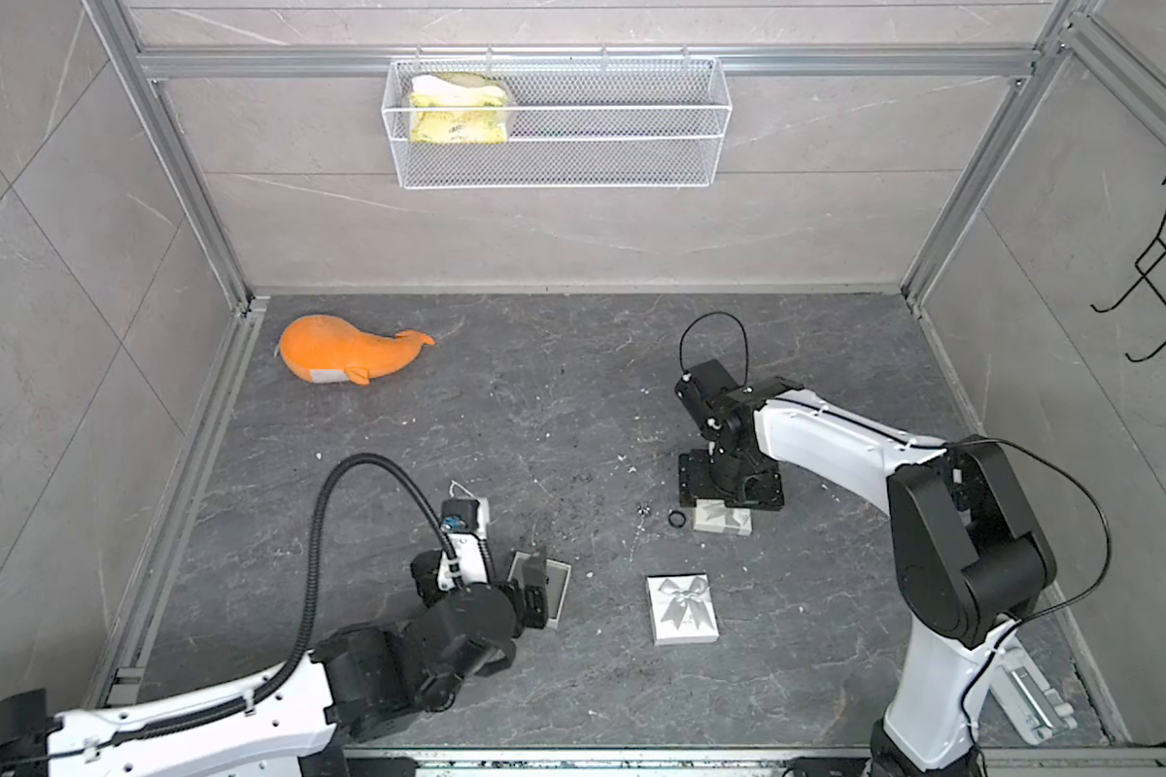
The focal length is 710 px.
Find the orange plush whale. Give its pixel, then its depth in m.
(327, 350), 1.056 m
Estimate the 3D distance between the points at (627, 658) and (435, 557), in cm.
28.1
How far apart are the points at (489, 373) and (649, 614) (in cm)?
44.0
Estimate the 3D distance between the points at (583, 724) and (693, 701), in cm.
12.9
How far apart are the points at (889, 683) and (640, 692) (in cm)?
29.1
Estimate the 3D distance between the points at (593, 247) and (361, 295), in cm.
41.0
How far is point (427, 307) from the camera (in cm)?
120.5
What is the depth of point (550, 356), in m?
1.134
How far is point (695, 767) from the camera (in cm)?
78.3
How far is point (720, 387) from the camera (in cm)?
80.0
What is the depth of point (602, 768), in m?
0.780
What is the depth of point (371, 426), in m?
1.059
